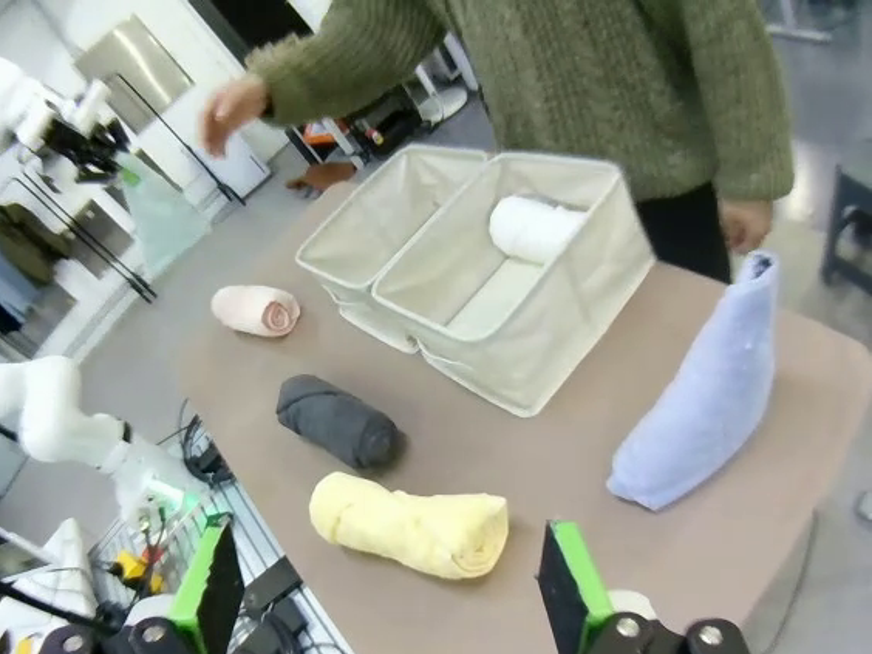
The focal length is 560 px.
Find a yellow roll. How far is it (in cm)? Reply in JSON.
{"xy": [450, 537], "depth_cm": 50.1}
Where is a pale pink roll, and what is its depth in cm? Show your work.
Pixel: (258, 309)
Endpoints: (255, 286), (255, 334)
Span in the image = 334 - 286 = 48 px
Physical span: about 8.9 cm
Depth = focal length * physical span / span in the image = 560 * 8.9 / 48 = 103.8 cm
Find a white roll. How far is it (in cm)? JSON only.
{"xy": [534, 231], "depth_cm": 69.8}
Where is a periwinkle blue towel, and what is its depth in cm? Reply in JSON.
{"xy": [708, 410], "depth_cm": 41.6}
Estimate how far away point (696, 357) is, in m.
0.413
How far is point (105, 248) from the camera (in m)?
3.965
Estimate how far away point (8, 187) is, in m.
3.392
